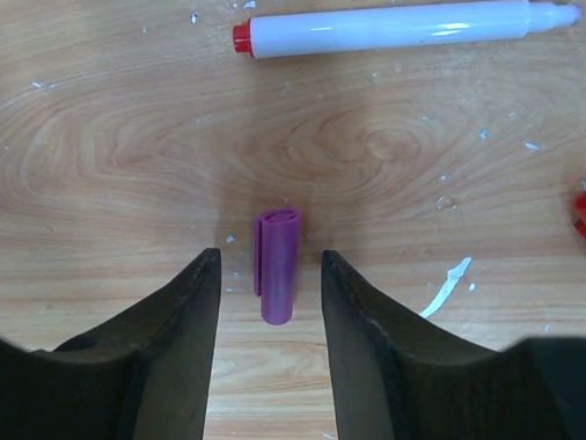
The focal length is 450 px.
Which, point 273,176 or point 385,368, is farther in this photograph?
point 273,176

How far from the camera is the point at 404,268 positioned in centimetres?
15.1

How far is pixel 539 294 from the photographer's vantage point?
0.152m

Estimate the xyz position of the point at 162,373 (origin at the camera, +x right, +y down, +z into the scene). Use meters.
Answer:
(-0.020, 0.024, 0.070)

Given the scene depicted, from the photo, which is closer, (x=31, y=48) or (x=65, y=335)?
(x=31, y=48)

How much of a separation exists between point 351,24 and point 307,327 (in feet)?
0.345

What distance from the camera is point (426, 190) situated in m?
0.137

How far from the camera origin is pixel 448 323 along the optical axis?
161 mm

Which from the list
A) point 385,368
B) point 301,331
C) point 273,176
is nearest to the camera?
point 385,368

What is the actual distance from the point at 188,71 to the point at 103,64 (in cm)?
2.5

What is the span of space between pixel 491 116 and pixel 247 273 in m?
0.092

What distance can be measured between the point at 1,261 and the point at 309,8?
0.144 m

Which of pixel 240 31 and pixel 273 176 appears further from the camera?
pixel 273 176

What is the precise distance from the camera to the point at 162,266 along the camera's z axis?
0.160 meters

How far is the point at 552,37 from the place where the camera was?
11.4 cm

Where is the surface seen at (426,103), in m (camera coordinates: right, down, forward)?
(0.037, -0.032, 0.124)

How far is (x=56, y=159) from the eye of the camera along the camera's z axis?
14.3cm

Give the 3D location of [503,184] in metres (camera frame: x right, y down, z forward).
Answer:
(0.062, -0.011, 0.134)

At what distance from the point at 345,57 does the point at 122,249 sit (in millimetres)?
100

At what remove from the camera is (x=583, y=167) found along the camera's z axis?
5.10 inches

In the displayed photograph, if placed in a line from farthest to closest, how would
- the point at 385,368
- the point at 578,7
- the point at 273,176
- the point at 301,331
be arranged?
1. the point at 301,331
2. the point at 273,176
3. the point at 578,7
4. the point at 385,368

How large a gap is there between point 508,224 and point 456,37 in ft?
0.199

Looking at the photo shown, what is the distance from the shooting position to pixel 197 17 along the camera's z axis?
11.8 cm
